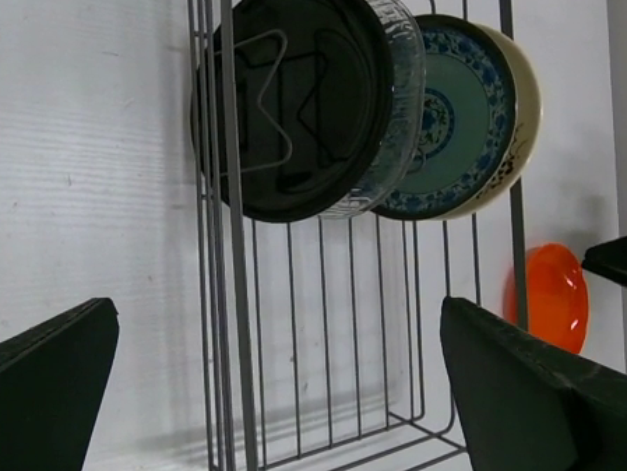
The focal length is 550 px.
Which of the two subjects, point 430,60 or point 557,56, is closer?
point 430,60

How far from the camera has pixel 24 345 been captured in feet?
0.343

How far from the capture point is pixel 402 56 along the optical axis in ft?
1.012

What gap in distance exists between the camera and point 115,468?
339mm

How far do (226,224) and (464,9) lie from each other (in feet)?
0.869

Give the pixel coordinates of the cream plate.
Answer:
[522,102]

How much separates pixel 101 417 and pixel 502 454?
293mm

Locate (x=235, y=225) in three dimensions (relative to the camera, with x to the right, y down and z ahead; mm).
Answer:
(-40, -5, 278)

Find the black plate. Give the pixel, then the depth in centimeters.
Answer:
(292, 95), 33.2 centimeters

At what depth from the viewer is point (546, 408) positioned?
3.45 inches

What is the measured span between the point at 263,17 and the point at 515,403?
0.303 meters

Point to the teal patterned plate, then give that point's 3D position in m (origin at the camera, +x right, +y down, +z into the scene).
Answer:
[453,116], at (0.102, -0.087, 0.405)

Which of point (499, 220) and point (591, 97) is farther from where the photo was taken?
point (591, 97)

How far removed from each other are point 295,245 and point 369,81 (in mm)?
161

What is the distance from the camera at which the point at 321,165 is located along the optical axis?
0.326 meters

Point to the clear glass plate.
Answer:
[402,74]

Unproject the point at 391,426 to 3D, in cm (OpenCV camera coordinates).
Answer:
(6.9, 16.9, 48.0)

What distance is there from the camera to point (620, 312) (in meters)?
0.763

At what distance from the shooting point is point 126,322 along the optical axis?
1.143 ft

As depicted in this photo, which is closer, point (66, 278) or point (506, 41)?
point (66, 278)

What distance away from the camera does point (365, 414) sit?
18.39 inches
